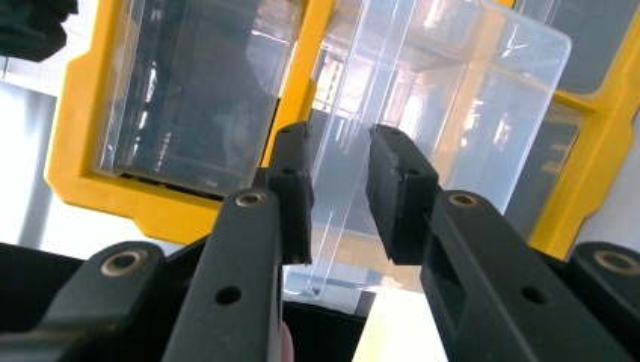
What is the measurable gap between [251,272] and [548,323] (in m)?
0.045

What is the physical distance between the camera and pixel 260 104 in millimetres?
180

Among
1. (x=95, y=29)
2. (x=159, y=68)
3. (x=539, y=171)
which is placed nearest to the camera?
(x=95, y=29)

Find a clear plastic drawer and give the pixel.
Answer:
(453, 113)

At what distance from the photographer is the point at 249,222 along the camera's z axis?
0.226 ft

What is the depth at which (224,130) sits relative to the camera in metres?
0.181

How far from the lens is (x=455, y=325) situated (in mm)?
66

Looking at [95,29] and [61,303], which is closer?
[61,303]

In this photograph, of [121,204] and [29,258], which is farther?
[29,258]

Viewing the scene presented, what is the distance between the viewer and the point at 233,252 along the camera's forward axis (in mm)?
60

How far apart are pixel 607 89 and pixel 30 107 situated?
2394 millimetres

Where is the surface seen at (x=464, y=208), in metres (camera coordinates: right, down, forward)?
(0.032, 0.006, 0.073)

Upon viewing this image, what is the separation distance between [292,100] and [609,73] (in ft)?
0.651

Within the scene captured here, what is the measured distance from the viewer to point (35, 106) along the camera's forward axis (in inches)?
70.34

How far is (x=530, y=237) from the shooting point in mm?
223

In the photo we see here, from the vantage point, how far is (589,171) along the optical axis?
20.3cm

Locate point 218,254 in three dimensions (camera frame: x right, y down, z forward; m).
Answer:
(-0.019, 0.013, 0.060)

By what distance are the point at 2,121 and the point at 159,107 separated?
2283 mm
